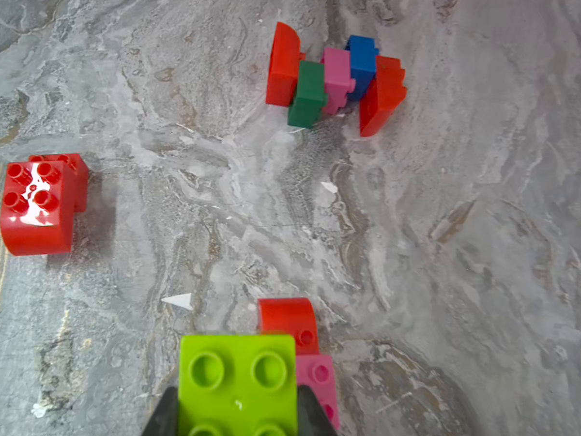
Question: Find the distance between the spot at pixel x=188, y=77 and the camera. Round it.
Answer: 26 cm.

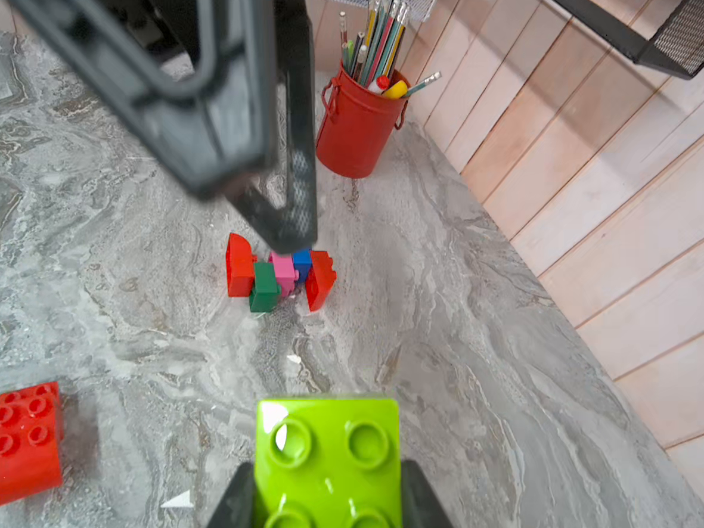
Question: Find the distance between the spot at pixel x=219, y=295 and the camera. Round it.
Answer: 37 cm.

